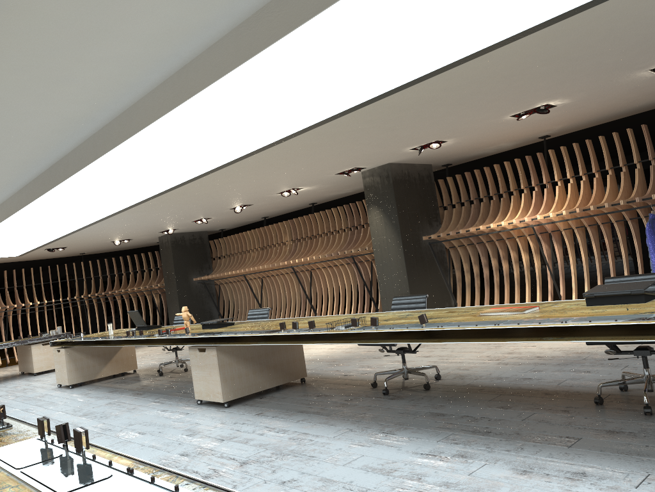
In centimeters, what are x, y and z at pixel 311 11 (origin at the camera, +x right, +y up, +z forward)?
(-9, 117, 296)

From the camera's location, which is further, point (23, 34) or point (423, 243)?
point (423, 243)

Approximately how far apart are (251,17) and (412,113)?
3.16 m

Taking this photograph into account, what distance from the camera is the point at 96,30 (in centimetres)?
324

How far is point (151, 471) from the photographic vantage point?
1567mm

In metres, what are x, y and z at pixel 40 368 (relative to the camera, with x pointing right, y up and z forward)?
(-5.85, -2.68, 11.57)

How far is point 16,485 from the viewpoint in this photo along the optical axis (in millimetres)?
1623

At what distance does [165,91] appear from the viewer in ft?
13.6

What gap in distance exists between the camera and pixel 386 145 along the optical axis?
25.1ft

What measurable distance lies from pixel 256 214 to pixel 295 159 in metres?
5.70

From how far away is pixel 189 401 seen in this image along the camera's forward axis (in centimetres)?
637

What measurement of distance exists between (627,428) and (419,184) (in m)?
6.32

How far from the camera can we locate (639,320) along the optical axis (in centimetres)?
278

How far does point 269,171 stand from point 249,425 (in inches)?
165

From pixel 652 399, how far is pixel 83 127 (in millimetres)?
4966

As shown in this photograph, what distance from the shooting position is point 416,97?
18.3 ft

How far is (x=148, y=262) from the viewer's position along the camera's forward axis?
2139 cm

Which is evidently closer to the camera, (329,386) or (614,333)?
(614,333)

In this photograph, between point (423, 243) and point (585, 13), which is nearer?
point (585, 13)

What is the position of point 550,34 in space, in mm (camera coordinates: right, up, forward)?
(1734, 1564, 4412)

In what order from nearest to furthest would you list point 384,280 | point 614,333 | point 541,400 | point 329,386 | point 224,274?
point 614,333 → point 541,400 → point 329,386 → point 384,280 → point 224,274

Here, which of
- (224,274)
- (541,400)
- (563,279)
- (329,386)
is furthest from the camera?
(224,274)

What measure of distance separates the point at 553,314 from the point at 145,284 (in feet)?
46.5
